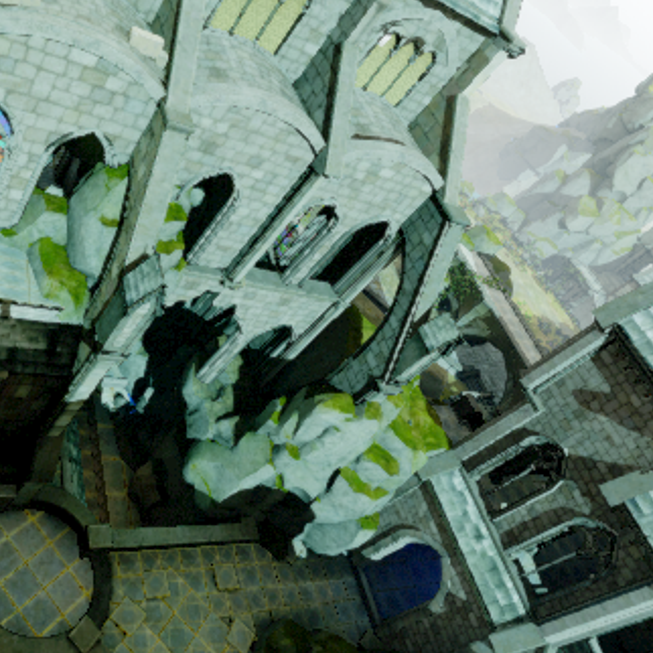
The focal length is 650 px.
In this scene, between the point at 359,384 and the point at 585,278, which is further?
the point at 585,278

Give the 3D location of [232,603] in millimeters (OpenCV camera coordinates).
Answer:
(-4090, 11263, 27318)

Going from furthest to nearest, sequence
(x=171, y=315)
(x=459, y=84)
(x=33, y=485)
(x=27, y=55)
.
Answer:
(x=171, y=315), (x=459, y=84), (x=33, y=485), (x=27, y=55)

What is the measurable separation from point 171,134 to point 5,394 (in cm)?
998

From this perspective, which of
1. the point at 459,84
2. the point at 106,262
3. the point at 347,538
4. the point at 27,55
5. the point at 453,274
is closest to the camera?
the point at 27,55

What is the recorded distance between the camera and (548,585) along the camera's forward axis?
29921 mm

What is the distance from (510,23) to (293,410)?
16.8m

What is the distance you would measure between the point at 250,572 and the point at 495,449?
11.6 m

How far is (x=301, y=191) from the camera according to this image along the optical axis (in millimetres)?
21769

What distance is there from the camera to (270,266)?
107 feet

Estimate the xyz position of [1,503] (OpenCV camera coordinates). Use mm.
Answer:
(-11940, 6472, 22583)

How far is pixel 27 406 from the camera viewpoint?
2064 cm

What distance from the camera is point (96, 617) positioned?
23301 mm

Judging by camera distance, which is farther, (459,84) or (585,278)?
(585,278)

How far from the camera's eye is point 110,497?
34.5 metres

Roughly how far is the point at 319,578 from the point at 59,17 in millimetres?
25765

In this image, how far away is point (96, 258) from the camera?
19.0 m

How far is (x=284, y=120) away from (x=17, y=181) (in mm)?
8257

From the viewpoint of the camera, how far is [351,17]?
20779mm

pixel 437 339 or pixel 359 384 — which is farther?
pixel 359 384

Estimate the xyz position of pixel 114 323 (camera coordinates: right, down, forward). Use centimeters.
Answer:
(-596, -10, 1739)

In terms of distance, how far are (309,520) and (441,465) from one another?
20.2ft

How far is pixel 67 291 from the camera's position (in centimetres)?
1895
